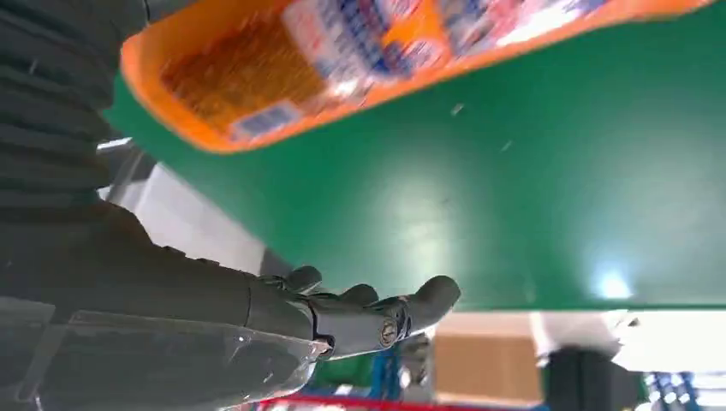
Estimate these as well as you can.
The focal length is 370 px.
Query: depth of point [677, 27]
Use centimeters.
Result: It's roughly 18.1 centimeters from the lens.
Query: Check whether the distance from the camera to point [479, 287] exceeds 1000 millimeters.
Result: Nope.
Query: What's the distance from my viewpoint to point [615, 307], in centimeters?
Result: Estimated at 55.8 centimeters.
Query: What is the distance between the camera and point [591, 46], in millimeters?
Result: Close to 196 millimeters.
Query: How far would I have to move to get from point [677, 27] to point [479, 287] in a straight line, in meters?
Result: Close to 0.391 meters.
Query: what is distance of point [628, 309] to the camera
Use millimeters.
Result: 558 millimeters or so.
